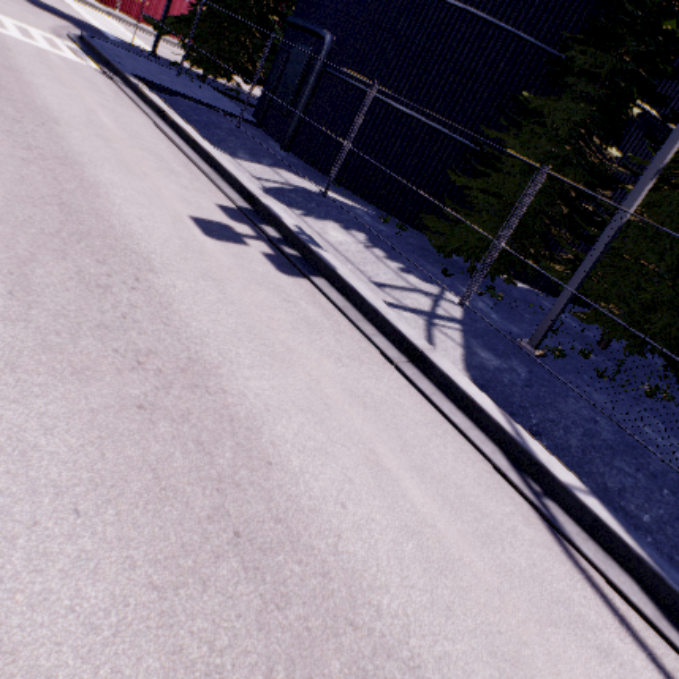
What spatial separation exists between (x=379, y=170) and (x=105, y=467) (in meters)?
13.6

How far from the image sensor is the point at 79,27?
67.4 ft

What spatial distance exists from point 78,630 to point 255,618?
36.3 inches

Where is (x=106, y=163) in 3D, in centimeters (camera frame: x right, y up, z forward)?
(-382, 292, 831)

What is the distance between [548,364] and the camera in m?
9.64

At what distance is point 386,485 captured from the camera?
463cm

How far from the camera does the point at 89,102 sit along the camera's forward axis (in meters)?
11.1

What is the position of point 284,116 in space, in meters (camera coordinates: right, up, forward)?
(-1.95, 7.96, 17.48)

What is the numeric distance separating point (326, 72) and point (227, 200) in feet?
29.3

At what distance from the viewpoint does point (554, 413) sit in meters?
7.86

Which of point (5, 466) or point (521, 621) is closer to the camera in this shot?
point (5, 466)

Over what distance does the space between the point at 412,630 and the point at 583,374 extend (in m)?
8.15

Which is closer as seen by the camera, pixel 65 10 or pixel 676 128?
pixel 676 128

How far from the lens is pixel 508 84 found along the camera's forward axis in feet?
44.2

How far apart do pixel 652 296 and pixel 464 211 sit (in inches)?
205

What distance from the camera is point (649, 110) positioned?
1363 cm

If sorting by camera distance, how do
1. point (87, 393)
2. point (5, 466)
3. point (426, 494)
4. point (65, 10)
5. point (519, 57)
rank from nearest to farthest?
point (5, 466)
point (87, 393)
point (426, 494)
point (519, 57)
point (65, 10)

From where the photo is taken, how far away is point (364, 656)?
126 inches

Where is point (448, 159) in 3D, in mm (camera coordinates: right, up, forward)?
(3266, 5399, 14530)

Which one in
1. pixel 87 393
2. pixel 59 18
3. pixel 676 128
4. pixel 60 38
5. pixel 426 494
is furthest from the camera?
pixel 59 18

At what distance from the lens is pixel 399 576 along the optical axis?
3824 mm

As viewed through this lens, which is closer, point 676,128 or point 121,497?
point 121,497

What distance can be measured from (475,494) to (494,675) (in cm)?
180
